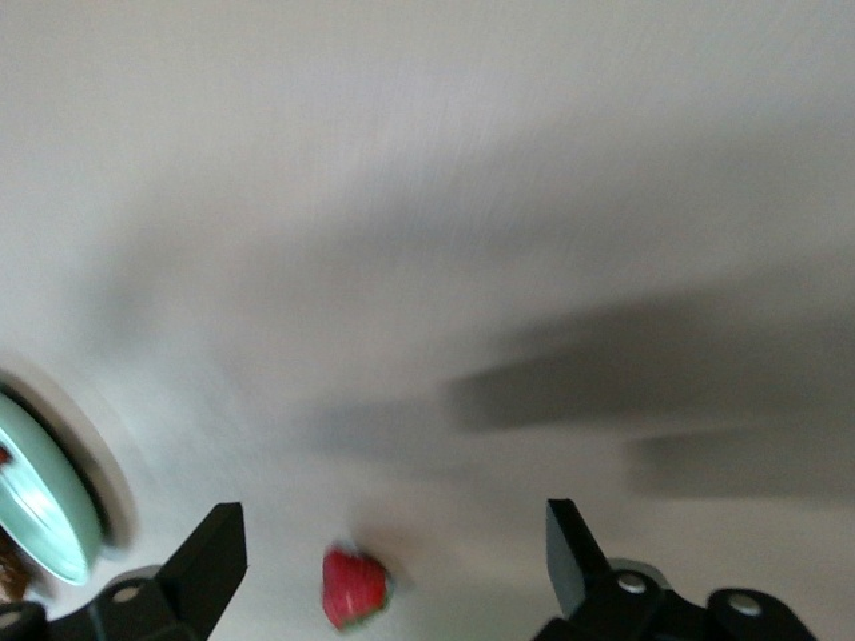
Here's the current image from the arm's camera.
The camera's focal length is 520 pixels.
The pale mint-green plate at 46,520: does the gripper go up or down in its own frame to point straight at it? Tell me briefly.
The gripper should go down.
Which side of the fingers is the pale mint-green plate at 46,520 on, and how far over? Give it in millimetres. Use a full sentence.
Relative to the jaws, the side-to-side position of the pale mint-green plate at 46,520 is 323 millimetres to the left.
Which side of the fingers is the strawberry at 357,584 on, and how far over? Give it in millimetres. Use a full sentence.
Relative to the jaws, the side-to-side position of the strawberry at 357,584 is 24 millimetres to the left.
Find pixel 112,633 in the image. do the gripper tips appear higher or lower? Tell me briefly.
The gripper tips are higher in the image.
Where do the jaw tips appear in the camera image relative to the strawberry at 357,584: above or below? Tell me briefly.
The jaw tips appear above the strawberry at 357,584 in the camera image.
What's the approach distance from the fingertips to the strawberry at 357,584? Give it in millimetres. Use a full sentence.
Depth-wise, along the approach, the strawberry at 357,584 lies in front of the fingers by 74 millimetres.
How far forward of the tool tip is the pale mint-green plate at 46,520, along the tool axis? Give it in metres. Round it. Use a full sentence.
The approach depth from the fingertips to the pale mint-green plate at 46,520 is about 0.27 metres.
